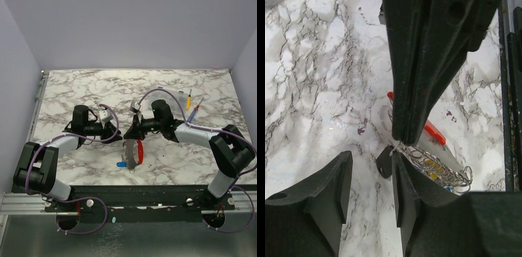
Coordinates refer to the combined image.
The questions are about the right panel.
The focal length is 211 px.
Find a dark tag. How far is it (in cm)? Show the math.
Pixel: (384, 161)
Endpoints: (383, 176), (385, 147)
Apparent size = √((385 - 383)² + (176 - 147)²) = 29 px
Physical size ≈ 3.5 cm
Depth = focal length × physical size / apparent size = 211 × 3.5 / 29 = 25.5 cm
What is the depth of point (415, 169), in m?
0.106
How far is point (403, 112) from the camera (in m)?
0.128
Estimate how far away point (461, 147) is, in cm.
29.0
